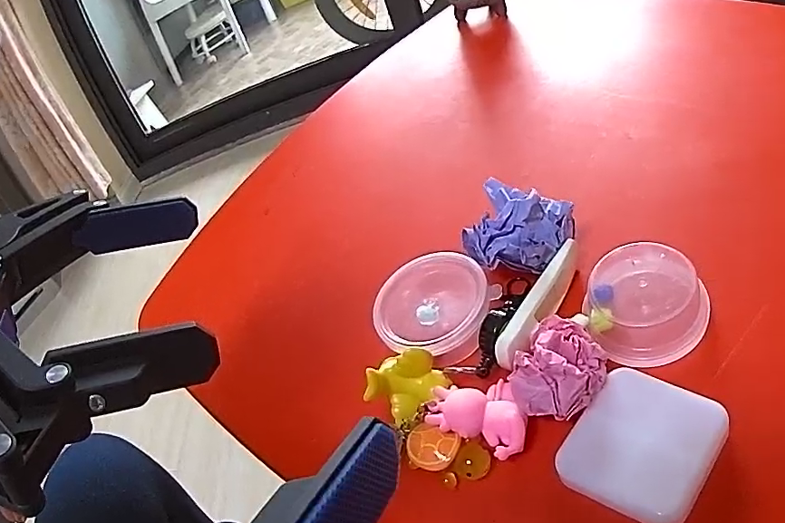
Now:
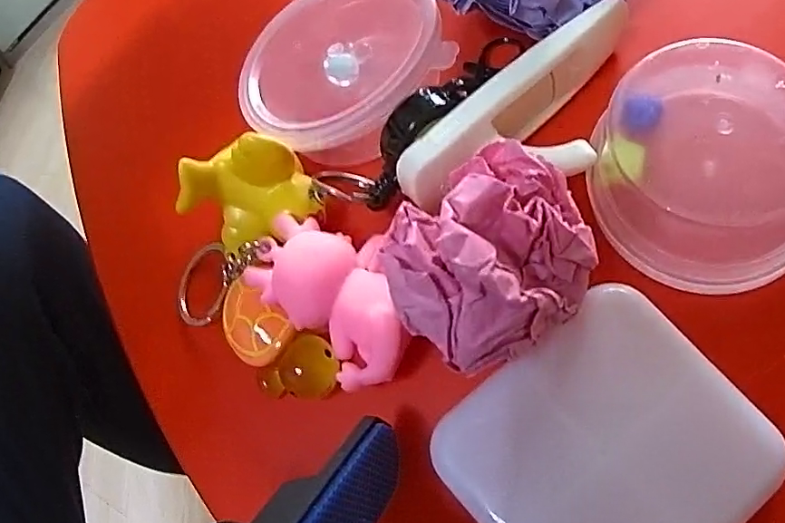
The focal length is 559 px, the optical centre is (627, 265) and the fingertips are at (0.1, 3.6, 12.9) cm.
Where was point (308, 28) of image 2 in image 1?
[404, 294]
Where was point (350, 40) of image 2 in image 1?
[428, 297]
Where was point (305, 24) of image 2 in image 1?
[401, 292]
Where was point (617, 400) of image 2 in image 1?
[638, 411]
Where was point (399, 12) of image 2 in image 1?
[457, 275]
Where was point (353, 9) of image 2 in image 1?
[427, 279]
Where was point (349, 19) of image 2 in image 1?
[426, 285]
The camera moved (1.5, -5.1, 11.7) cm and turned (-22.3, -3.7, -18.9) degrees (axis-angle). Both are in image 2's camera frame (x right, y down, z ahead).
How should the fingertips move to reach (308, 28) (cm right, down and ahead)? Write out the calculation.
In image 1: (404, 294)
Lens distortion: too large to triangulate
Depth by eye ≈ 13.6 cm
Right of the camera ≈ -9.5 cm
Down from the camera ≈ -7.1 cm
From the fingertips = (right, down, depth) - fingertips = (-9.5, -7.1, 13.6) - (0.1, 3.6, 12.9) = (-9.6, -10.7, 0.7) cm
Between the fingers? no
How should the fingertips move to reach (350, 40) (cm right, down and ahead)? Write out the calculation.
In image 1: (428, 297)
Lens distortion: too large to triangulate
Depth by eye ≈ 14.3 cm
Right of the camera ≈ -8.3 cm
Down from the camera ≈ -6.8 cm
From the fingertips = (right, down, depth) - fingertips = (-8.3, -6.8, 14.3) - (0.1, 3.6, 12.9) = (-8.4, -10.4, 1.4) cm
Between the fingers? no
